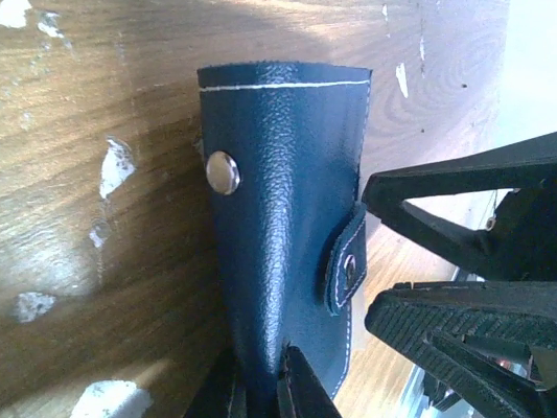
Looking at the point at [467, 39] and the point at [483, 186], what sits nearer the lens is the point at [483, 186].
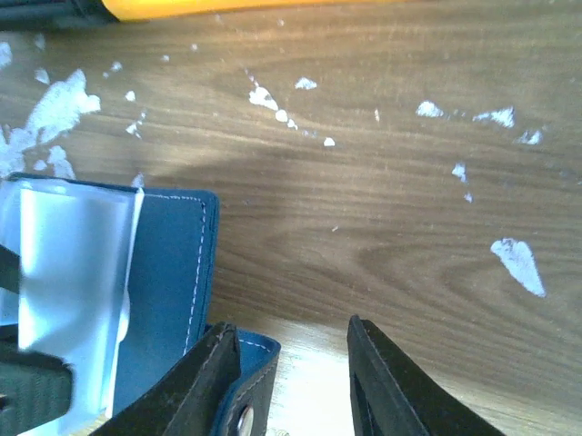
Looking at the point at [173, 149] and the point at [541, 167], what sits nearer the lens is the point at [541, 167].
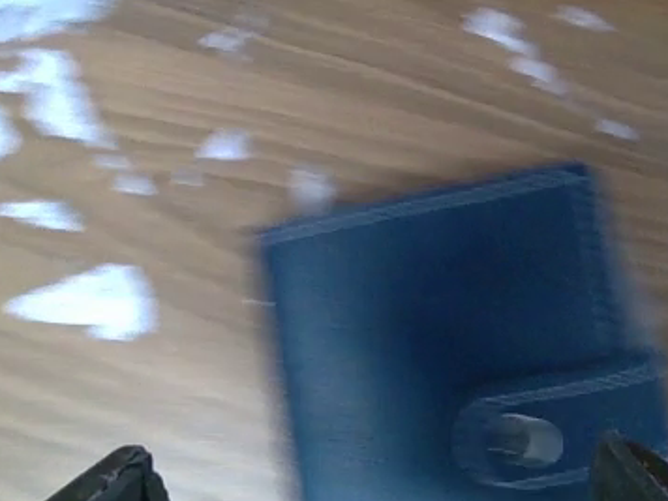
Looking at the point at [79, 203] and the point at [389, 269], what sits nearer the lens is the point at [389, 269].
